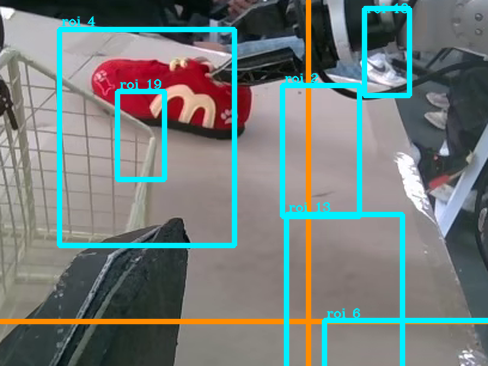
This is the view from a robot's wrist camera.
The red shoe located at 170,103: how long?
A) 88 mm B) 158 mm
B) 158 mm
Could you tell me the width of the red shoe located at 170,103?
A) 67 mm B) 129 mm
A) 67 mm
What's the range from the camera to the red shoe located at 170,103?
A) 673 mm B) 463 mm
B) 463 mm
